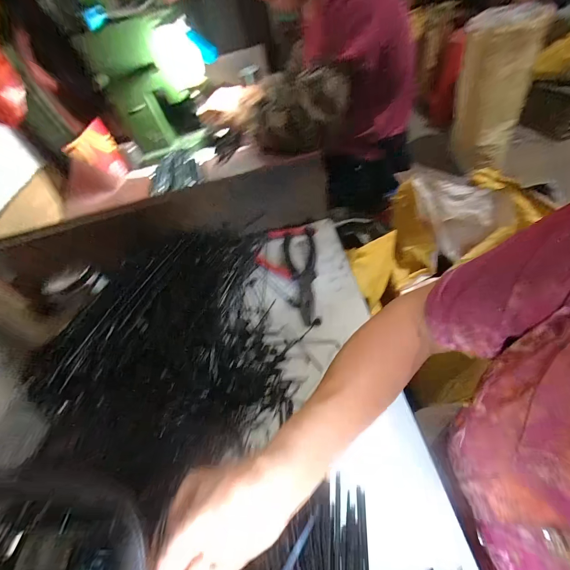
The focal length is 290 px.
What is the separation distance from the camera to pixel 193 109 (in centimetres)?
81.6

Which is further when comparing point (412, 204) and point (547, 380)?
point (412, 204)

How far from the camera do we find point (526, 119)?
5.102ft

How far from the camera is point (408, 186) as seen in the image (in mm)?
730

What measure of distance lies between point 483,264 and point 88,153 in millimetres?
832

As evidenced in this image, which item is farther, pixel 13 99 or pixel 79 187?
pixel 79 187

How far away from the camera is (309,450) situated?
0.733ft

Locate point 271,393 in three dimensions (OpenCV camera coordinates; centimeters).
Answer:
(-1.4, 12.8, 34.2)

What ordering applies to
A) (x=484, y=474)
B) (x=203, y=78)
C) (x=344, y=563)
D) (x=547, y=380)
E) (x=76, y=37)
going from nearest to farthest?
1. (x=547, y=380)
2. (x=484, y=474)
3. (x=344, y=563)
4. (x=76, y=37)
5. (x=203, y=78)

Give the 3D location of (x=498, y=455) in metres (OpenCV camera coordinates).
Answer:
(0.149, 0.119, 0.194)

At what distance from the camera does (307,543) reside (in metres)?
0.24

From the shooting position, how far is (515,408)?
0.18m

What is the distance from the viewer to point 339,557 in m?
0.23

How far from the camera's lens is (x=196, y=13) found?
3.616 ft

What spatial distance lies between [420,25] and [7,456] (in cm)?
268.5

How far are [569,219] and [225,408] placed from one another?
1.133 feet

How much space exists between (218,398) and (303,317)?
0.479ft

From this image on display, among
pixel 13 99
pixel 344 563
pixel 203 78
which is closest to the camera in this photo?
pixel 344 563

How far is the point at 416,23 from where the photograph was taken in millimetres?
1870

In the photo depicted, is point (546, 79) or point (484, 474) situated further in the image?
point (546, 79)

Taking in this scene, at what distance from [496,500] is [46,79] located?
1.02m

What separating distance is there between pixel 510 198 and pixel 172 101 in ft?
2.83

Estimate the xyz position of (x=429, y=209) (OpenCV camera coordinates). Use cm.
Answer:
(35.9, -18.2, 71.5)
